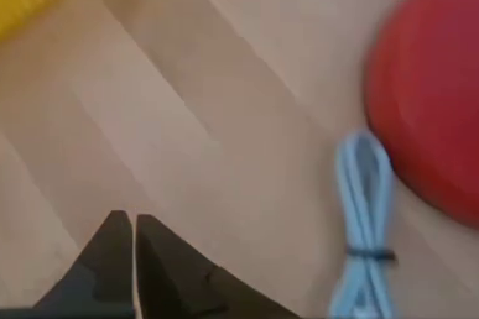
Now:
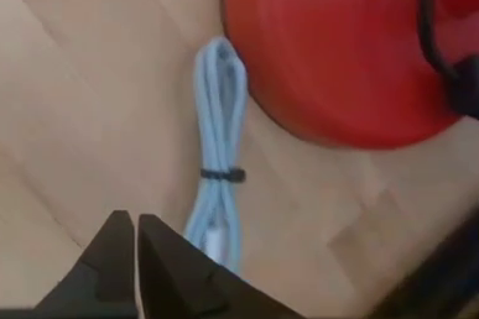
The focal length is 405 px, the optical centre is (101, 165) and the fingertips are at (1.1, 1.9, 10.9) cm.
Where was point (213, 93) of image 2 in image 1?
[353, 177]
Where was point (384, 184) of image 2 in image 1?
out of view
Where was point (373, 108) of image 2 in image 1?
out of view
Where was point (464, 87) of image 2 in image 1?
out of view
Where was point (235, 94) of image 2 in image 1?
[379, 179]
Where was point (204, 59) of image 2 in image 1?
[343, 149]
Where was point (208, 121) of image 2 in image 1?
[350, 203]
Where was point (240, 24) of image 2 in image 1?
[383, 120]
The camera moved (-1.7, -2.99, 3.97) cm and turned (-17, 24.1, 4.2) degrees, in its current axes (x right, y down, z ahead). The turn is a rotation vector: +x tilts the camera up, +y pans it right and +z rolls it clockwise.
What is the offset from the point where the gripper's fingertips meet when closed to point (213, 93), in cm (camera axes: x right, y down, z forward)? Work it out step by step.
Same point in image 1: (353, 177)
Lens distortion: small
Corrected for the turn = (353, 177) rotated by (17, -24.1, -4.2) degrees = (157, 49)
Disparity in x = 157 - 213 = -56 px
Pixels from centre = 157 - 101 = 56 px
Depth = (focal length * move right - pixels from centre * move ahead) / disparity = (405 * (-1.7) - 56 * 3.97) / (-56) = (-688.5 - 222.32) / (-56) = -910.82 / (-56) = 16.3 cm
Right of the camera = (x - centre x) * depth / focal length = (213 - 101) * 16.3 / 405 = 4.5 cm
Down from the camera = (y - centre y) * depth / focal length = (93 - 165) * 16.3 / 405 = -2.9 cm
Offset = (right, down, depth) - fingertips = (4.5, -2.9, 16.3) - (1.1, 1.9, 10.9) = (3.4, -4.8, 5.4) cm
Is that point where the fingertips would close? no
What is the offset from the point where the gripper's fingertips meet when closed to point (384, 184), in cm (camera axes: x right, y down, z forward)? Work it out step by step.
Same point in image 1: out of view, so can't triangulate
Depth by eye: about 21.5 cm
Right of the camera: about 15.2 cm
Down from the camera: about 1.1 cm
Offset = (right, down, depth) - fingertips = (15.2, 1.1, 21.5) - (1.1, 1.9, 10.9) = (14.1, -0.8, 10.6) cm
Is that point where the fingertips would close? no
